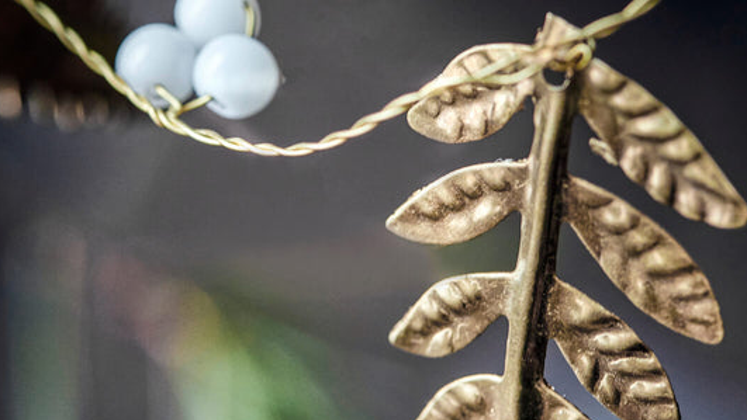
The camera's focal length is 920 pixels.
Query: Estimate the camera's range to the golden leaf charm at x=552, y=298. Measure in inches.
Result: 3.1 inches
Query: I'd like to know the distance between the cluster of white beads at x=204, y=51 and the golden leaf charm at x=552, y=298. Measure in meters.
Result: 0.048 meters
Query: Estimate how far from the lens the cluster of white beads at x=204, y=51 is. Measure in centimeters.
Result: 10.1 centimeters
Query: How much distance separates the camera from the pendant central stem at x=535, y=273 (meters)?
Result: 0.078 meters
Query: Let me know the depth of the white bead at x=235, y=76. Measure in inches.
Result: 3.9 inches
